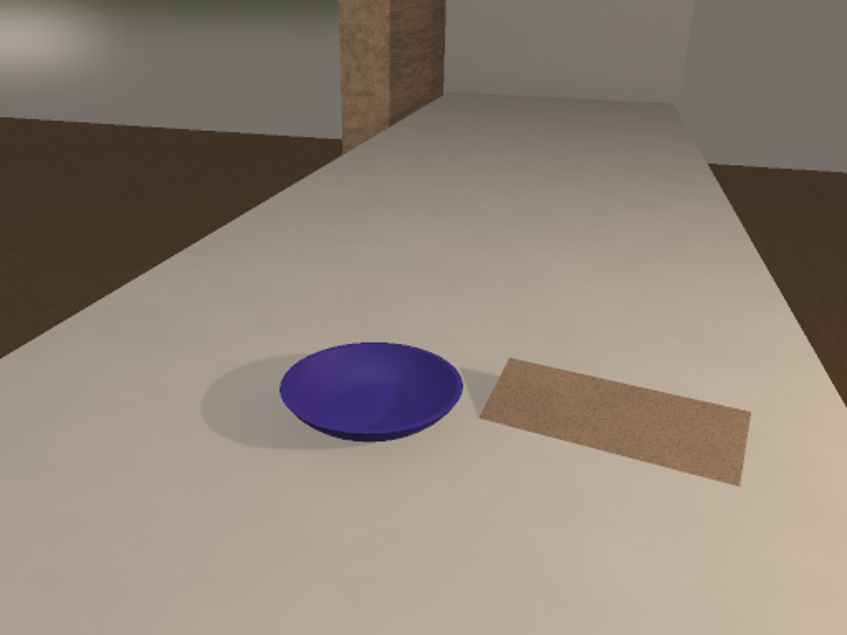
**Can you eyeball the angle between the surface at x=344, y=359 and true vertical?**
41°

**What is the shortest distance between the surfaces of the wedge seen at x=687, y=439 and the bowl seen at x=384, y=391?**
2.0 cm

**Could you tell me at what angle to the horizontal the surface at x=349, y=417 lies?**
0°

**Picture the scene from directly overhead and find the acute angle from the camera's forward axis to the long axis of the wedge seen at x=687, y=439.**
65°

